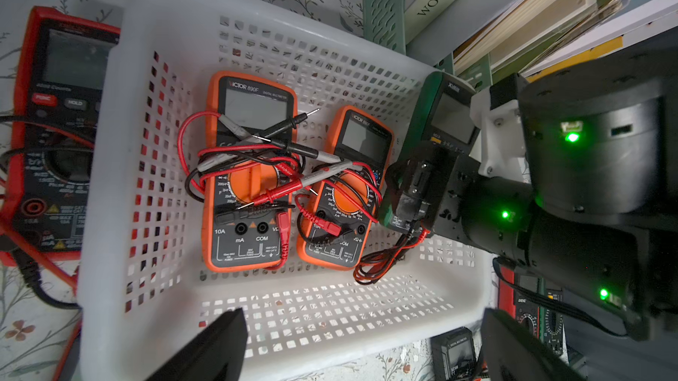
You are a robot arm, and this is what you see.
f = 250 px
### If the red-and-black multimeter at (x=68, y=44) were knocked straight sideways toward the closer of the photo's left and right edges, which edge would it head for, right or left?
left

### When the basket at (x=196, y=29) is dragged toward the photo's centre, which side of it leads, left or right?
right

